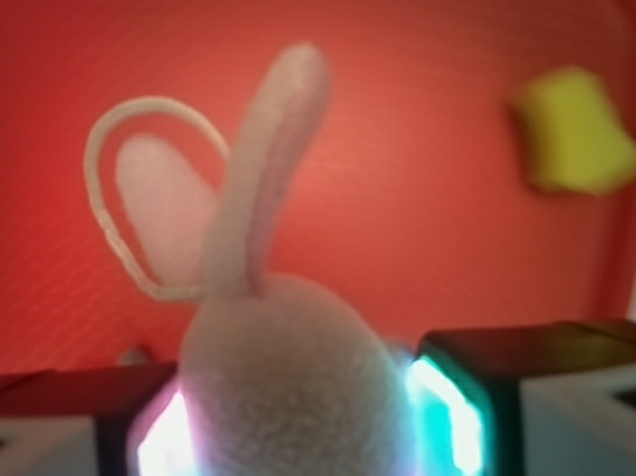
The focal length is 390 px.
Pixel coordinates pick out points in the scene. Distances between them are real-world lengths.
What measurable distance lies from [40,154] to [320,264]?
0.503 feet

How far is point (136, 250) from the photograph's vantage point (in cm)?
19.3

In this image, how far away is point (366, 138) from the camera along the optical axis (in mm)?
194

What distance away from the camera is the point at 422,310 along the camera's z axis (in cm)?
20.6

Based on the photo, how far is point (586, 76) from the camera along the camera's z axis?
0.183 m

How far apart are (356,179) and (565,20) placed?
136mm

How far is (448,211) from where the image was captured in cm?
20.1

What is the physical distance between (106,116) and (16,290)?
105 mm

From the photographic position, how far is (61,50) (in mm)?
182

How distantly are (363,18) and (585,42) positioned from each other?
0.118m

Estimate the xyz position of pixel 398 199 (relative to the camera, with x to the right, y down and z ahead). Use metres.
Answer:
(0.041, -0.020, 0.199)

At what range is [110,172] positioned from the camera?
0.621 feet

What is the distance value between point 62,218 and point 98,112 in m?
0.057

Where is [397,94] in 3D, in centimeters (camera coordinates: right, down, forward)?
(3.9, -7.1, 19.2)

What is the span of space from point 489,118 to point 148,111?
17.0 cm

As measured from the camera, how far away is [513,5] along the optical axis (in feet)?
0.619

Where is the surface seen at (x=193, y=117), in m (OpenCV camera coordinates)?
(-0.061, -0.059, 0.189)

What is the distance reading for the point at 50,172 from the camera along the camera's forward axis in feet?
0.616
